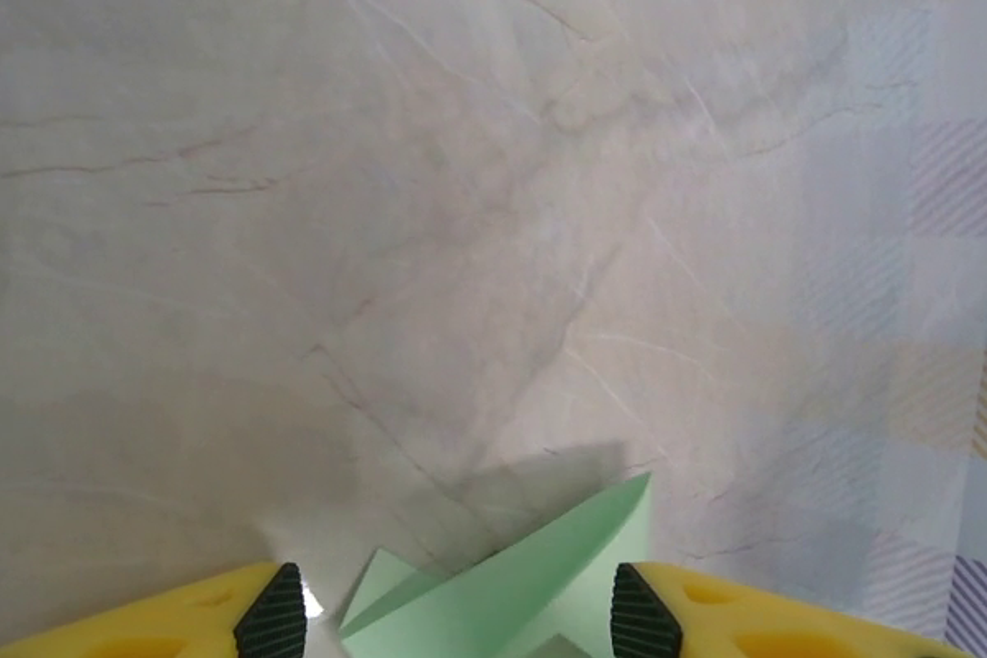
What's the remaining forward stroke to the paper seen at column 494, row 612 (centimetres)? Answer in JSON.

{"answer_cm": 1.7}

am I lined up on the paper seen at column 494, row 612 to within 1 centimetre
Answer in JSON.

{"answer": false}

